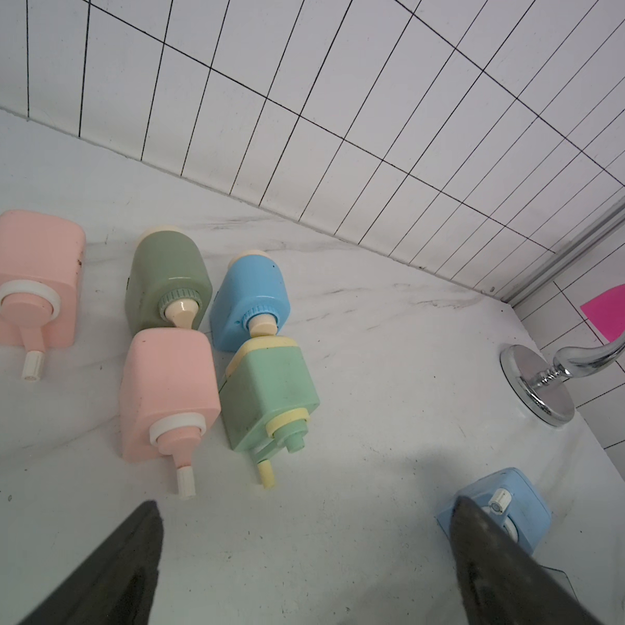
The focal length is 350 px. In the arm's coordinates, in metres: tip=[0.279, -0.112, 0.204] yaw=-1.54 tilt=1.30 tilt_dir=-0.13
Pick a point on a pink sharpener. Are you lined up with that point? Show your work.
Pink sharpener: pixel (33, 263)
Going straight down, the gripper lands at: (139, 612)
Gap right in the picture ≈ -0.129 m
Gap up in the picture ≈ 0.152 m
Picture right, in the arm's axes = (cos(yaw), sin(yaw)) = (cos(-1.54), sin(-1.54)) = (0.031, -1.000)
Picture up, in the arm's axes = (-sin(yaw), cos(yaw)) = (1.000, 0.031)
Move = gap right × picture right + gap up × picture up = -0.129 × (0.031, -1.000) + 0.152 × (1.000, 0.031) = (0.148, 0.134) m
Target = tip + move = (0.279, -0.112) + (0.148, 0.134) = (0.427, 0.022) m
Distance to move = √(0.148² + 0.134²) = 0.200 m
Lined up (within 0.02 m)? 0.200 ≥ 0.02, so no
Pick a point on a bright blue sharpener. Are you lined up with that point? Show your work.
Bright blue sharpener: pixel (501, 493)
Going straight down, the gripper lands at: (139, 612)
Gap right in the picture ≈ 0.246 m
Gap up in the picture ≈ 0.074 m
Picture right, in the arm's axes = (cos(yaw), sin(yaw)) = (cos(-1.54), sin(-1.54)) = (0.031, -1.000)
Picture up, in the arm's axes = (-sin(yaw), cos(yaw)) = (1.000, 0.031)
Move = gap right × picture right + gap up × picture up = 0.246 × (0.031, -1.000) + 0.074 × (1.000, 0.031) = (0.082, -0.244) m
Target = tip + move = (0.279, -0.112) + (0.082, -0.244) = (0.361, -0.356) m
Distance to move = √(0.082² + (-0.244)²) = 0.257 m
Lined up (within 0.02 m)? 0.257 ≥ 0.02, so no
